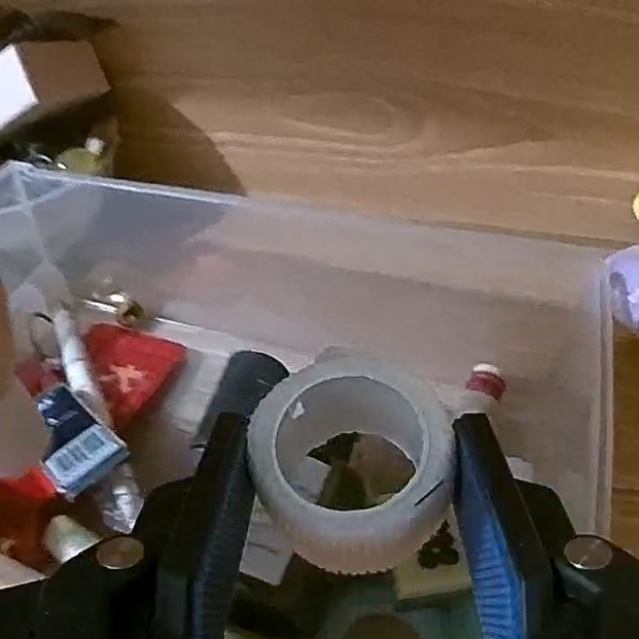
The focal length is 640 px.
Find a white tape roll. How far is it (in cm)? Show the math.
Location: (344, 394)
Opposite edges: (274, 518), (440, 403)
Size in pixels = √((440 − 274)² + (518 − 403)²) = 202 px
Actual size ≈ 3.7 cm
Distance = focal length × actual size / size in pixels = 640 × 3.7 / 202 = 11.7 cm
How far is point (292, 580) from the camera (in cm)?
15.6
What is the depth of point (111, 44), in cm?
32.6
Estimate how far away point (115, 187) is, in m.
0.25
